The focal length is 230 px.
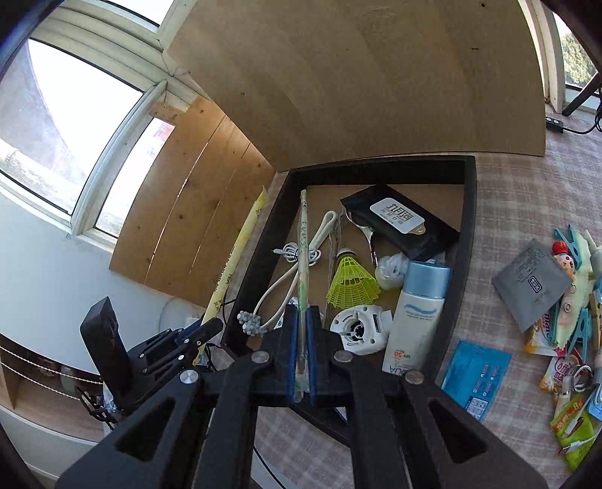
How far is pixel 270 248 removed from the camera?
1.336 feet

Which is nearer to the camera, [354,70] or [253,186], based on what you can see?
[354,70]

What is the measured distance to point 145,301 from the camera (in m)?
0.427

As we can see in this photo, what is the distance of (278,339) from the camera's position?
9.5 centimetres

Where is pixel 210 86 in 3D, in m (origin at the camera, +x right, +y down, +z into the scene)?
(-0.184, -0.334, 0.355)

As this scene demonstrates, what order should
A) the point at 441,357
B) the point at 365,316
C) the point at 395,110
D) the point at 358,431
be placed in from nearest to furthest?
the point at 358,431, the point at 441,357, the point at 365,316, the point at 395,110

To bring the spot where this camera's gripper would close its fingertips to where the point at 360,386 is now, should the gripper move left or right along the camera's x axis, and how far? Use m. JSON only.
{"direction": "right", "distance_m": 0.018}

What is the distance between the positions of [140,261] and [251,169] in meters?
0.331

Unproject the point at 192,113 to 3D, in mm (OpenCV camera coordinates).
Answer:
(-259, -326, 432)

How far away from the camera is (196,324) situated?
249mm

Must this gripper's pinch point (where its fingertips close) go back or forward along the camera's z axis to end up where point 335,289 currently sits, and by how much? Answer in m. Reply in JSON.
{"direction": "forward", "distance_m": 0.133}

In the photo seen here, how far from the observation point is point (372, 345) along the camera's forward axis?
0.208 m

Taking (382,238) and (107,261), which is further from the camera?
(107,261)

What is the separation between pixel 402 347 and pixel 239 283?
0.371 m

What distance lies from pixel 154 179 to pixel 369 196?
0.428 metres

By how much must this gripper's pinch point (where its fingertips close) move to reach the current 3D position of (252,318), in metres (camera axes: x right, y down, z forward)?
(-0.083, 0.075, 0.241)

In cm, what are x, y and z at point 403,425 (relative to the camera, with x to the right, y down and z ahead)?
(3.2, 5.5, 5.2)

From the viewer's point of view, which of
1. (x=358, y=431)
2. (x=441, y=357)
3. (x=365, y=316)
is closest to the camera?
(x=358, y=431)

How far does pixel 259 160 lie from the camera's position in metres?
0.529

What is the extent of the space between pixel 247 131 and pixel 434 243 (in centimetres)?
42.8

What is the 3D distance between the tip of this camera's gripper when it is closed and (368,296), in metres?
0.151

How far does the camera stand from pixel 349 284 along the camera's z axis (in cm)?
25.7

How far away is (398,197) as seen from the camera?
0.951 ft

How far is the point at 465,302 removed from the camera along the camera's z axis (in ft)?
0.667

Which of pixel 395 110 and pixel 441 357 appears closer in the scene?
pixel 441 357

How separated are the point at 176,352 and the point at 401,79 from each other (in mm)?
412

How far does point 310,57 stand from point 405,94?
0.458 ft
